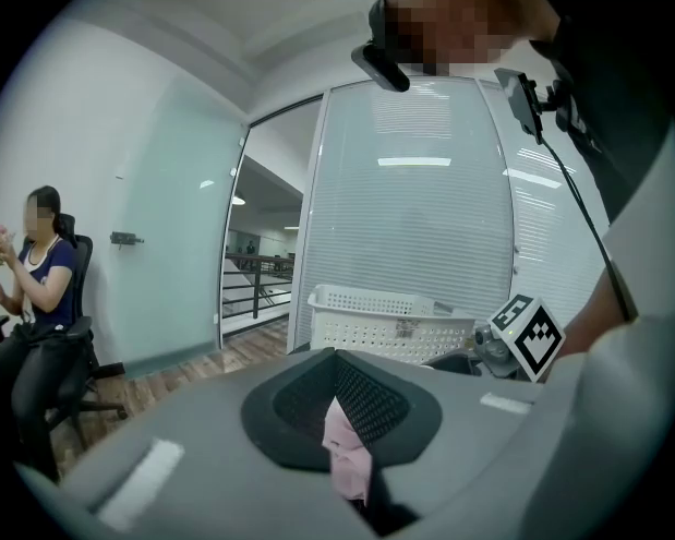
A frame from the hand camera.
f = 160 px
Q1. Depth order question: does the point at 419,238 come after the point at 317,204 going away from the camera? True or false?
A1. false

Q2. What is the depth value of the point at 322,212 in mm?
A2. ~935 mm

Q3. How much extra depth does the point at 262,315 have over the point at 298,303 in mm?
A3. ~1334 mm

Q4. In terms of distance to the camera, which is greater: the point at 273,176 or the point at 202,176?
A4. the point at 273,176

